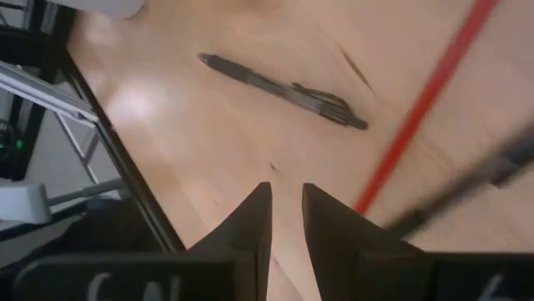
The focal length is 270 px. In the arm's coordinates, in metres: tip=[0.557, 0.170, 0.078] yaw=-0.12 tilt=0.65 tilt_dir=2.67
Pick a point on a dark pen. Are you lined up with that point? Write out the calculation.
Dark pen: pixel (315, 100)
Spot straight below the gripper: (352, 164)
Gap right in the picture ≈ -0.023 m
Gap up in the picture ≈ 0.039 m
Picture right, in the arm's axes = (cos(yaw), sin(yaw)) = (cos(-0.12), sin(-0.12)) = (0.993, -0.120)
Picture up, in the arm's axes = (-sin(yaw), cos(yaw)) = (0.120, 0.993)
Move = gap right × picture right + gap up × picture up = -0.023 × (0.993, -0.120) + 0.039 × (0.120, 0.993) = (-0.018, 0.041) m
New position = tip + move = (0.557, 0.170) + (-0.018, 0.041) = (0.539, 0.211) m
Distance to move = √((-0.018)² + 0.041²) = 0.045 m
Lined up (within 0.02 m)? 0.045 ≥ 0.02, so no
